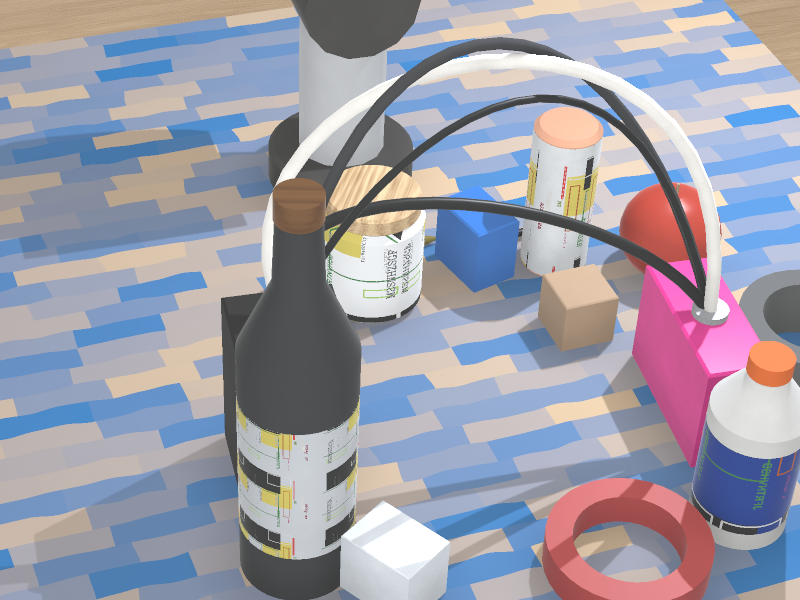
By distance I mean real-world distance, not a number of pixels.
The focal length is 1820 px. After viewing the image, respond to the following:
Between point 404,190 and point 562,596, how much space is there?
1.118 feet

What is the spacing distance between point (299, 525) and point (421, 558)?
0.264ft

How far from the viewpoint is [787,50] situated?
291.2cm

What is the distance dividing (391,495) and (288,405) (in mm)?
210

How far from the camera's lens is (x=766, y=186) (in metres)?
1.55

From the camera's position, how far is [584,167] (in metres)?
1.37

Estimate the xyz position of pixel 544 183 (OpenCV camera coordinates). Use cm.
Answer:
(11.0, -8.9, 138.7)

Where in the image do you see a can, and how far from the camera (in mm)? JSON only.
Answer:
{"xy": [561, 187], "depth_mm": 1383}

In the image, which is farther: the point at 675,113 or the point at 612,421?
the point at 675,113

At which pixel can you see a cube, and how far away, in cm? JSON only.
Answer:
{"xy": [578, 307], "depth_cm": 135.3}

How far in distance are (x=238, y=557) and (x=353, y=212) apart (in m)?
0.26

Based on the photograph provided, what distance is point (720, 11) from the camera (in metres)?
1.77

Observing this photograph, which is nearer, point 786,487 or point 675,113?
point 786,487

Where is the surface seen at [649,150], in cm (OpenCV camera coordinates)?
(16.9, -10.1, 123.0)

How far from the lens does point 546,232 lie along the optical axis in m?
1.41

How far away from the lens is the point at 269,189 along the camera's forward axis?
4.993 feet

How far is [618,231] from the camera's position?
1.50m

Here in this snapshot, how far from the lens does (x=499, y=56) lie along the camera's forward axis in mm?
1144

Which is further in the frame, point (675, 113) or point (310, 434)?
point (675, 113)
